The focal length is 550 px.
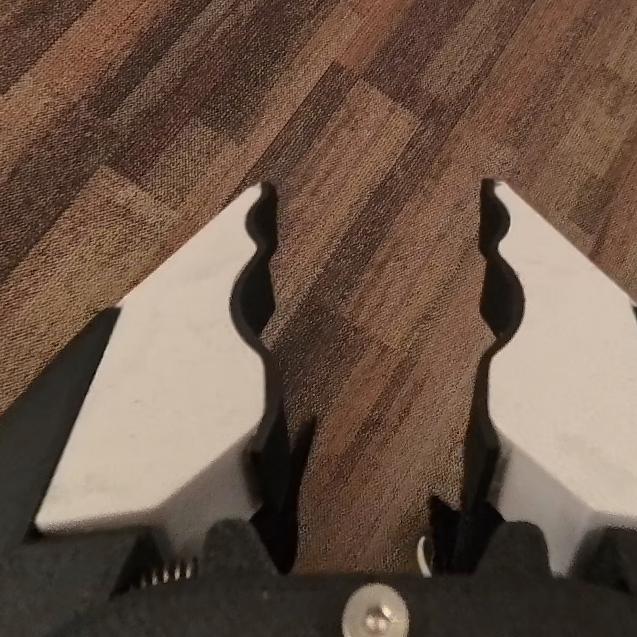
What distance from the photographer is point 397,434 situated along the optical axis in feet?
3.856

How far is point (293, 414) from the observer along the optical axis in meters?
1.167

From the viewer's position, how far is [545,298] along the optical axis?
0.294ft

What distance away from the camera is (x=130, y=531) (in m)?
0.067

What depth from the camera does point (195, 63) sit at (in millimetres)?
1202

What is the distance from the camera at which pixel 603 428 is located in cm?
7.0

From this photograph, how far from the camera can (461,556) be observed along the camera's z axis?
1.447 feet

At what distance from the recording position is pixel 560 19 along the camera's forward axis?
1.265 metres

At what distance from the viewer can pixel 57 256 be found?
3.808 ft
